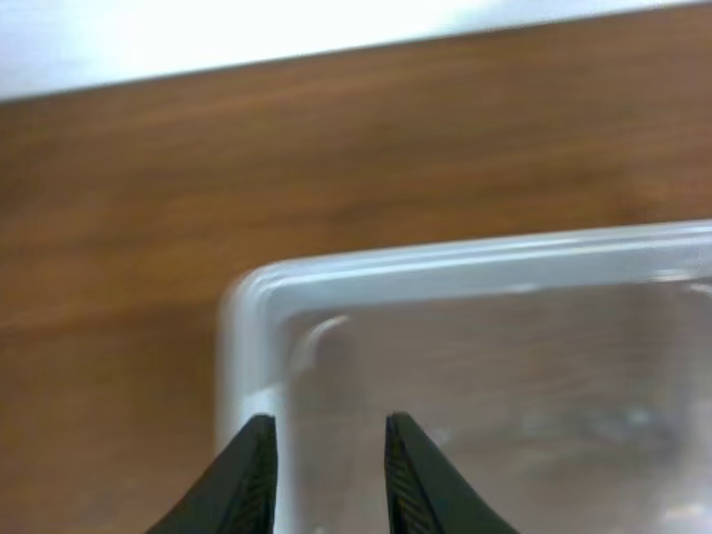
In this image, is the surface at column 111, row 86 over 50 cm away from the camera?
no
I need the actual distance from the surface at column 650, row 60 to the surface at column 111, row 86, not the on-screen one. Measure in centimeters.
36.1
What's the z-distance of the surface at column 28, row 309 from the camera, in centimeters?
28.1
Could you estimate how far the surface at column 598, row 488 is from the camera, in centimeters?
28.2
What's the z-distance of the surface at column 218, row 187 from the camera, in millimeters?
300
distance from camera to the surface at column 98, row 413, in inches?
10.7
